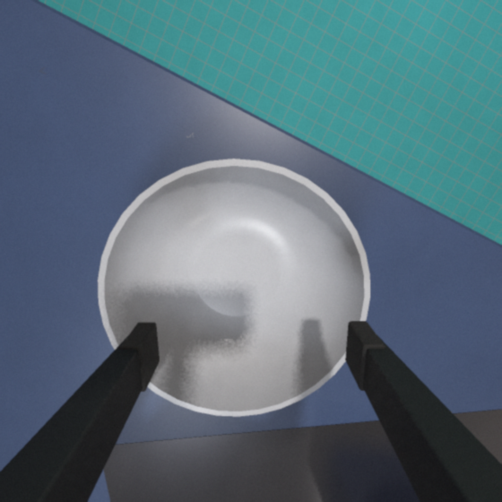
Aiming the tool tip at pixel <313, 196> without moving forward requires 0.030 m right and 0.056 m up.
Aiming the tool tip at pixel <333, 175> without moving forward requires 0.048 m right and 0.065 m up.
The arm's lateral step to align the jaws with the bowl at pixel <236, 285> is 0.010 m left.
